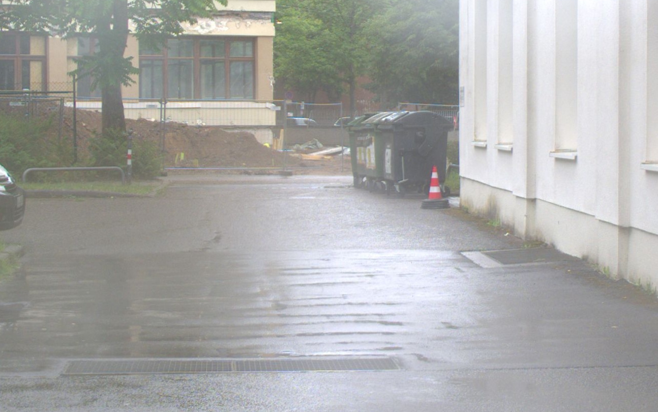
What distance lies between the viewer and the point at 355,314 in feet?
44.6

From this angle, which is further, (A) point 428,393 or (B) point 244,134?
(B) point 244,134

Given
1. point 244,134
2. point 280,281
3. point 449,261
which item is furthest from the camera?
point 244,134

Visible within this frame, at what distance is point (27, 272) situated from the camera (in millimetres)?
17002

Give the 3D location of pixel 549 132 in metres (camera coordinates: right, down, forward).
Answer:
(2.46, -0.81, 19.39)

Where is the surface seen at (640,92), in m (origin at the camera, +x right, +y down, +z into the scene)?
(2.67, -0.96, 14.88)

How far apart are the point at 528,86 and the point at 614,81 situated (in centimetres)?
457

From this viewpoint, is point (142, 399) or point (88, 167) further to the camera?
point (88, 167)

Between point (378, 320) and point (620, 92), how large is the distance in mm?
3438

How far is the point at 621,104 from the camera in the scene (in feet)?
50.2

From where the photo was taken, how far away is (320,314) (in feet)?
45.1

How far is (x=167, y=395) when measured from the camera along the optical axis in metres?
9.93

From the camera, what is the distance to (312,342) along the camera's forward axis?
40.8 feet

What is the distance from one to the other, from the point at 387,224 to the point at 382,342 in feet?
35.3

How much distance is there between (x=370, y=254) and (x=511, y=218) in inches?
178

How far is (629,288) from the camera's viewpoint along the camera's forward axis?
14.6m

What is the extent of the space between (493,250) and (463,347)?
6.81 m

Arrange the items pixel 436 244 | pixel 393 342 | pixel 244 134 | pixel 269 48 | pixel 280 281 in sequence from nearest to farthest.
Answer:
pixel 393 342
pixel 280 281
pixel 436 244
pixel 244 134
pixel 269 48

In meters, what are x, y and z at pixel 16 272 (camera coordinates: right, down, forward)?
(-3.03, 0.63, 16.88)

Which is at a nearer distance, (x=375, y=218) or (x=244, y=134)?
(x=375, y=218)

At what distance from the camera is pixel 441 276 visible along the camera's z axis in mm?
16371

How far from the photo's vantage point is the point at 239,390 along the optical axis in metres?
10.1

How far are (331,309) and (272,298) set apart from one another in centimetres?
102
